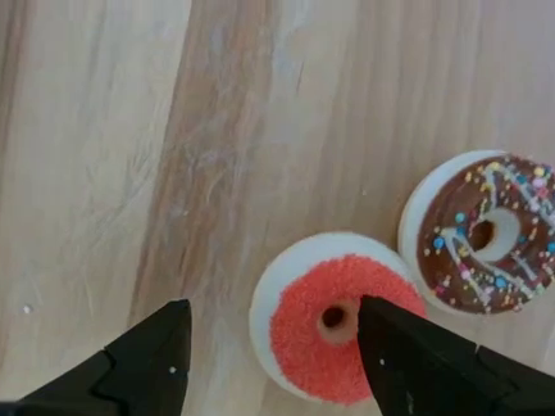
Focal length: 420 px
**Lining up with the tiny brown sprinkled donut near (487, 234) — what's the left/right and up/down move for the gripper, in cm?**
6.7 cm right, 1.3 cm up

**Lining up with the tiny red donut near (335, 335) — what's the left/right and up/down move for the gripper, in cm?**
1.8 cm right, 1.0 cm down

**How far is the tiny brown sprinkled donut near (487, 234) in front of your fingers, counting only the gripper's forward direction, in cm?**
2.1 cm

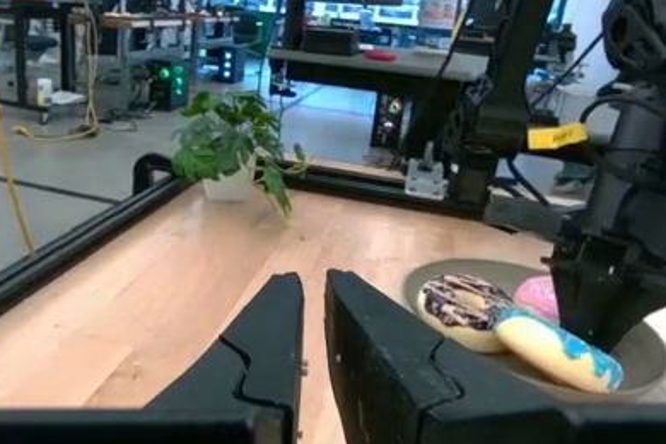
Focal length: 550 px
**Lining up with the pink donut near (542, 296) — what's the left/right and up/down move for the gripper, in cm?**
21.3 cm right, 17.2 cm down

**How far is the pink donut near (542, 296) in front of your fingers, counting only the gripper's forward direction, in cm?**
28.1 cm

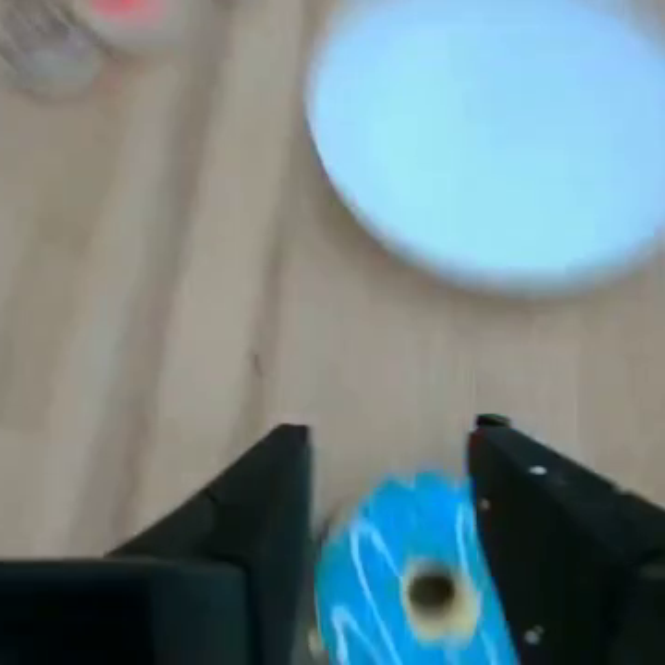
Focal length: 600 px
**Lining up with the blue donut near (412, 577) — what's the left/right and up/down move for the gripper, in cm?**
1.6 cm right, 9.0 cm down

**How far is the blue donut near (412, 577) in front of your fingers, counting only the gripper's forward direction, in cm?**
6.3 cm

